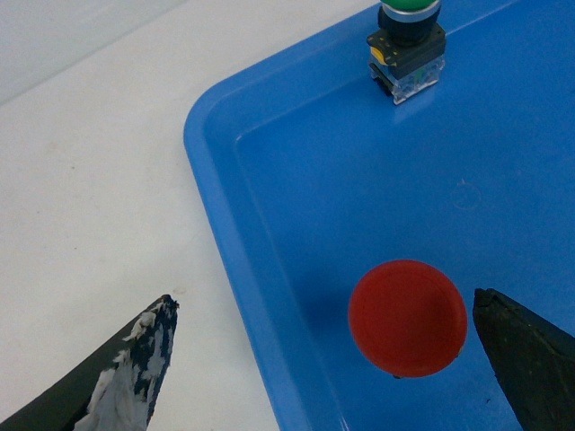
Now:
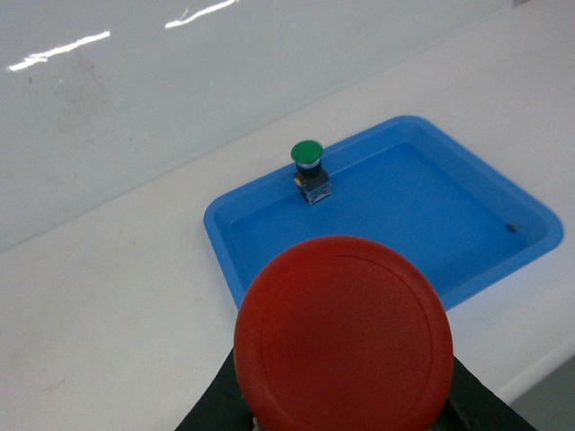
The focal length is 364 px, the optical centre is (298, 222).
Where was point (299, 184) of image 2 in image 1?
[381, 61]
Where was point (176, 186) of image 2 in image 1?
[144, 58]
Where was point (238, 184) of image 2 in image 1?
[252, 56]
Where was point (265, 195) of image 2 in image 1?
[305, 82]
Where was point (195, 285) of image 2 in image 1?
[176, 260]
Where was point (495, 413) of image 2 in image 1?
on the gripper
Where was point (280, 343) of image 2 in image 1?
on the gripper
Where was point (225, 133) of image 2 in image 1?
out of view
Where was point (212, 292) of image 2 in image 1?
[206, 279]
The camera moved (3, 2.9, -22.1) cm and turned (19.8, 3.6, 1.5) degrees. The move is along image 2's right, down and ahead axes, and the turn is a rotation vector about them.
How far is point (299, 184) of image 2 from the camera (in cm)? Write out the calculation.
In image 1: (381, 61)
Lens distortion: small
Without the rotation = (381, 61) rotated by (-19.8, -3.6, -1.5) degrees = (349, 196)
Parallax in x = 349 - 299 = 50 px
Pixels from centre = 349 - 298 = 51 px
Depth = (focal length * move right - pixels from centre * move ahead) / parallax = (364 * 3 - 51 * (-22.1)) / 50 = (1092 - (-1127.1)) / 50 = 2219.1 / 50 = 44.4 cm
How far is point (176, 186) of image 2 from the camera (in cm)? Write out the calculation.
In image 1: (144, 58)
Lens distortion: small
Without the rotation = (144, 58) rotated by (-19.8, -3.6, -1.5) degrees = (128, 195)
Parallax in x = 128 - 176 = -48 px
Pixels from centre = 128 - 298 = -170 px
Depth = (focal length * move right - pixels from centre * move ahead) / parallax = (364 * 3 - (-170) * (-22.1)) / (-48) = (1092 - 3757) / (-48) = -2665 / (-48) = 55.5 cm
